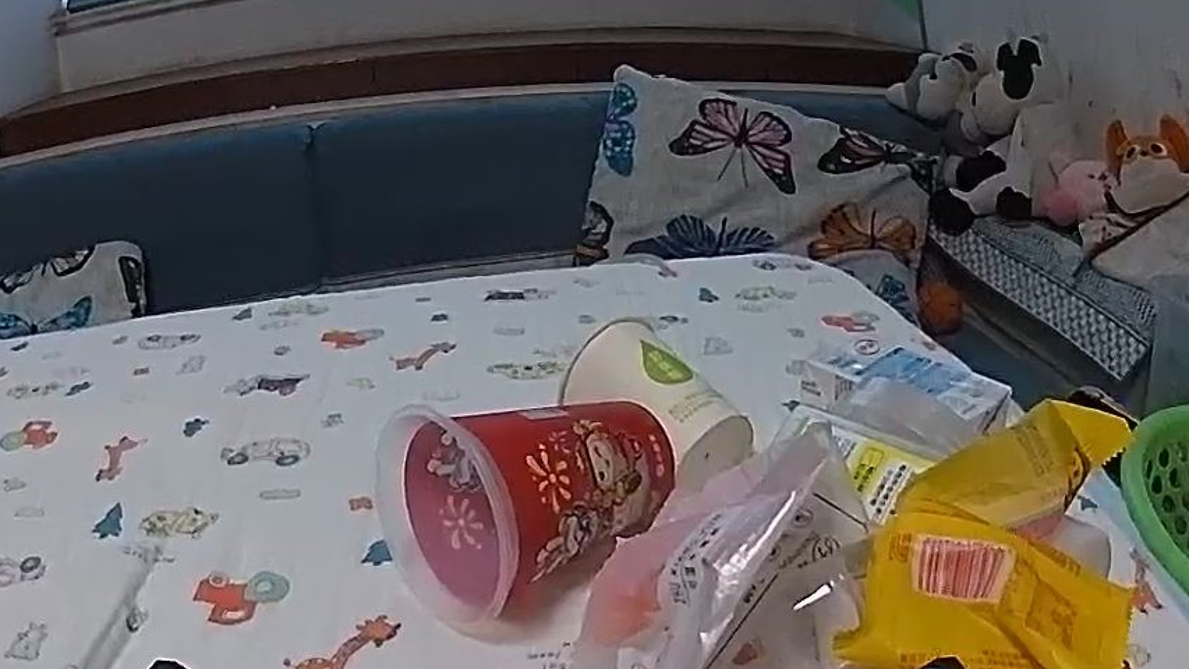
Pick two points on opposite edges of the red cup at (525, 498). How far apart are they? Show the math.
Actual size ≈ 7.3 cm
Edges: (523, 410), (529, 593)
Size in the image = √((529 − 523)² + (593 − 410)²) = 183 px
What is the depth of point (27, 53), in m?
1.612
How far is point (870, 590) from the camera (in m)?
0.246
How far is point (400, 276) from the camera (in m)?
1.425
